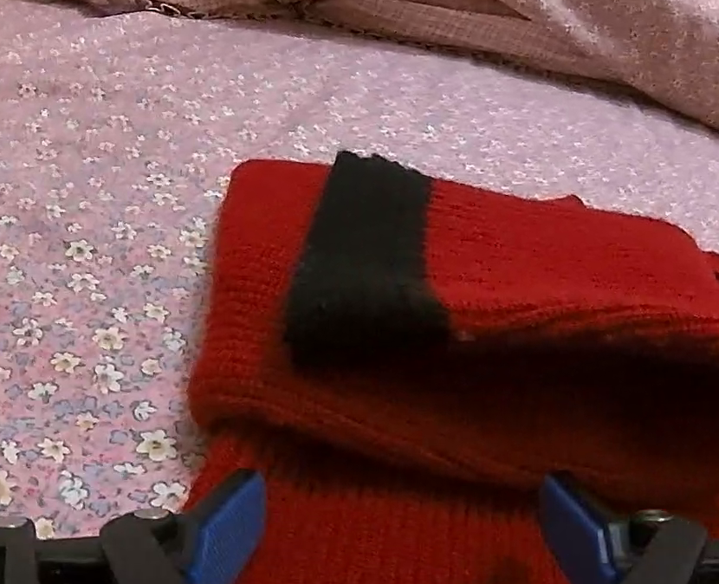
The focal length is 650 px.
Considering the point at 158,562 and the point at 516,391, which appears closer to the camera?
the point at 158,562

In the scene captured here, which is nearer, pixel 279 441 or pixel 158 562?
pixel 158 562

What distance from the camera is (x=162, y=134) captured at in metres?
0.343

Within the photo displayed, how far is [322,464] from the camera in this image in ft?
0.569

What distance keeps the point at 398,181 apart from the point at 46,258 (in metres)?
0.140

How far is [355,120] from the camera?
420 millimetres

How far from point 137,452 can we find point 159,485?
0.013 meters

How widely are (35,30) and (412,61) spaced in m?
0.331

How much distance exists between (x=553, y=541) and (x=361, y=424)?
61 mm

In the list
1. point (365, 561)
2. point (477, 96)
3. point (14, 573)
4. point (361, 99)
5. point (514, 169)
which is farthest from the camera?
point (477, 96)

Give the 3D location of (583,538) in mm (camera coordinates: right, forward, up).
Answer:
(40, 105, -44)

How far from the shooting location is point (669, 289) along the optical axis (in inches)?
7.51

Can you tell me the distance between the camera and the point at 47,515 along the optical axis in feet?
0.489

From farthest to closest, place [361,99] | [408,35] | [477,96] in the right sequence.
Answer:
[408,35]
[477,96]
[361,99]

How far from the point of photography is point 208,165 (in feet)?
1.062

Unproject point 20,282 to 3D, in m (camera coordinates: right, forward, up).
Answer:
(-0.126, 0.218, 0.005)

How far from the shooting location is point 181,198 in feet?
0.946

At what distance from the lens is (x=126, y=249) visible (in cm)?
24.8

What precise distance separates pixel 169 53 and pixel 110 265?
28.3cm

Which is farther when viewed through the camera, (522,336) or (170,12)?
(170,12)

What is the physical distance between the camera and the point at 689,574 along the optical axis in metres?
0.075

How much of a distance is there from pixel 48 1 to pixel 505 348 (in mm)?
587

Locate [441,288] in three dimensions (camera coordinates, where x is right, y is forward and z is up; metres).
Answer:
(0.022, 0.175, 0.001)
